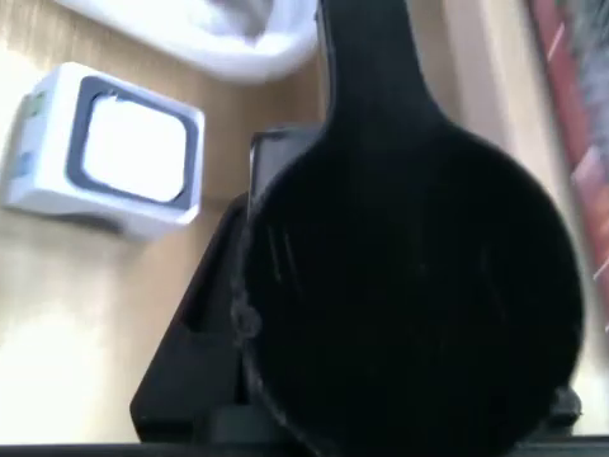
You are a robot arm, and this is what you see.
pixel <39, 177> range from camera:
23 cm
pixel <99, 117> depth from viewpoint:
25 cm
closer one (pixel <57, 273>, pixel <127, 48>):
pixel <57, 273>
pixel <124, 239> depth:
32 cm
